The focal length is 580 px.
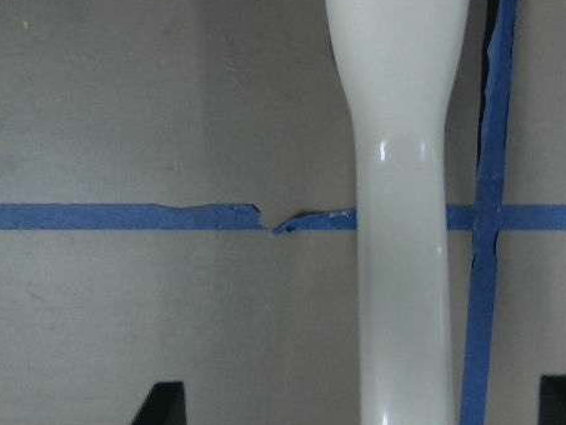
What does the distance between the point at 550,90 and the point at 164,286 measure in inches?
6.22

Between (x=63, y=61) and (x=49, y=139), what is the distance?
0.092 feet

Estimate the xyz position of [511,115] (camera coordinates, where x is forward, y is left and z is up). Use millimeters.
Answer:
(198, -81, 34)

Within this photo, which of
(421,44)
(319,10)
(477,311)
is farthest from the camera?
(477,311)

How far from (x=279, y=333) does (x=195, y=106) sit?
0.301 ft

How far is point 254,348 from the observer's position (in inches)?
9.04

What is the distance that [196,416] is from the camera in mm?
240

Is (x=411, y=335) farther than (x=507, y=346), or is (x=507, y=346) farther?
(x=507, y=346)

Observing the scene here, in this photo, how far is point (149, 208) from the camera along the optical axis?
216 millimetres

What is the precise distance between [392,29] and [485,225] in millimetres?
97

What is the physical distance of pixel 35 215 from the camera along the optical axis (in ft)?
0.72

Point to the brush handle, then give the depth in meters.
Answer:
(406,193), 0.145 meters

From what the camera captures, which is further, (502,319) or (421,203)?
(502,319)

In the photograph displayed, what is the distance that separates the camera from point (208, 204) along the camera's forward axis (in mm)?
214

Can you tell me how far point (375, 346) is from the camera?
0.15m

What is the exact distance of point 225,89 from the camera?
20.1 centimetres

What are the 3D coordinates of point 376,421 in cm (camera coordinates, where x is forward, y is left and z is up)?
(14.7, -2.4, -5.3)

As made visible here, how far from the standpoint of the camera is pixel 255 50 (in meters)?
0.20
